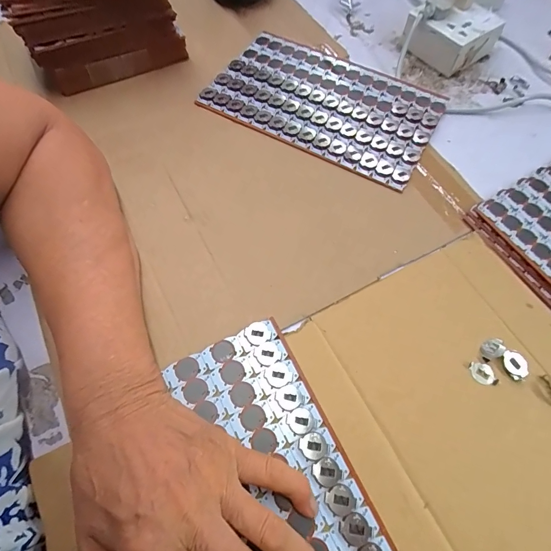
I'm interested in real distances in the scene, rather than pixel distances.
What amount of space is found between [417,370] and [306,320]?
0.312 feet

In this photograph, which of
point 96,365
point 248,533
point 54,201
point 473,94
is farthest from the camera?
point 473,94

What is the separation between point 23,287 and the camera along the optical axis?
1.004 ft

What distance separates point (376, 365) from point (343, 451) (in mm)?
68

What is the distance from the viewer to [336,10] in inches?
20.54

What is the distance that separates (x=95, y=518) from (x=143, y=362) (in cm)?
8.8

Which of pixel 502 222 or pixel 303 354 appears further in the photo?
pixel 502 222

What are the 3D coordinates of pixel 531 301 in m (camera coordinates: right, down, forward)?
(0.222, 0.023, 0.309)

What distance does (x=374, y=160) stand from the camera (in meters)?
0.37

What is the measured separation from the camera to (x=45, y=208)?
25.9 cm

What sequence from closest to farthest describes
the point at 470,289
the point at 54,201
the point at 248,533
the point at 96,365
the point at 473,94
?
the point at 248,533 < the point at 96,365 < the point at 54,201 < the point at 470,289 < the point at 473,94

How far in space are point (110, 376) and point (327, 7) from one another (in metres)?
0.58

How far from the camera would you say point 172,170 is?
36.5 cm

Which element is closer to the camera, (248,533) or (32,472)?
(248,533)

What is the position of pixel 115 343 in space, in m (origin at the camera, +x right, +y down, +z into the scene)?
(-0.105, 0.045, 0.233)

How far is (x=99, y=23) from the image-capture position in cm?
35.7

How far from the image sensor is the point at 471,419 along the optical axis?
26.4cm

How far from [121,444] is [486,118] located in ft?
1.58

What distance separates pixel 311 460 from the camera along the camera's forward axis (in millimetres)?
245

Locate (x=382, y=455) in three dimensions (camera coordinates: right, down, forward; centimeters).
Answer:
(7.6, 12.7, 25.2)

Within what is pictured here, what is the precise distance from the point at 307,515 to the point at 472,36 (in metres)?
0.52

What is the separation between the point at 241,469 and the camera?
0.22m

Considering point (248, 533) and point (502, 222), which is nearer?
point (248, 533)
